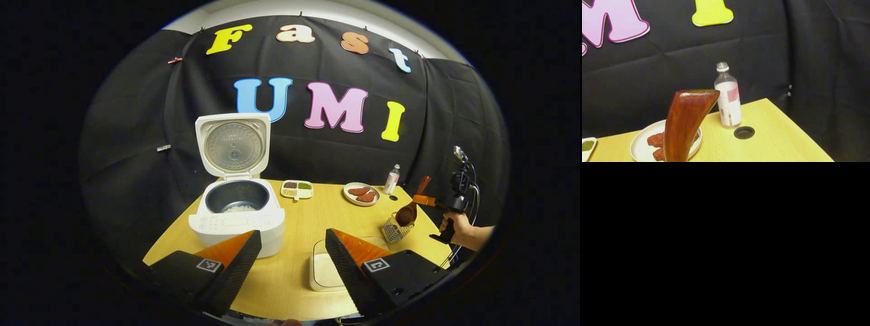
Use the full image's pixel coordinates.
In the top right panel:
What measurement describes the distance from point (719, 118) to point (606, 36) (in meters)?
0.504

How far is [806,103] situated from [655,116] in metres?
0.671

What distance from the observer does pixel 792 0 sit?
67.1 centimetres

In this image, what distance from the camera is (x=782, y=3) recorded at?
0.720 meters

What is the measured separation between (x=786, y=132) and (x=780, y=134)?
0.057 ft

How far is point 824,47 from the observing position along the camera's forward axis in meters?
0.640

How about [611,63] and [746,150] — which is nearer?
[746,150]

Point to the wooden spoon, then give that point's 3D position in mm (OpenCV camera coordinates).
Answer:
(683,132), at (-24, 34, 99)

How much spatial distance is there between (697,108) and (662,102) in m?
0.600

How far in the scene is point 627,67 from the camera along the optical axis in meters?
0.569

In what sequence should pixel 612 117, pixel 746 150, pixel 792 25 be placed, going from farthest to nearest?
pixel 792 25 > pixel 612 117 > pixel 746 150

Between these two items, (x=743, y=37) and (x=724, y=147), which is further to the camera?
(x=743, y=37)

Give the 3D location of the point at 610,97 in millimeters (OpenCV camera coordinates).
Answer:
(-431, 64, 571)

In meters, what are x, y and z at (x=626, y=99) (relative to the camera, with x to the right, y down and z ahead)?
(-0.374, 0.078, 0.597)

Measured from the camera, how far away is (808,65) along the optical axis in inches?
28.40

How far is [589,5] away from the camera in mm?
450

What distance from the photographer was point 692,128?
0.331ft

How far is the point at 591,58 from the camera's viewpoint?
508 millimetres
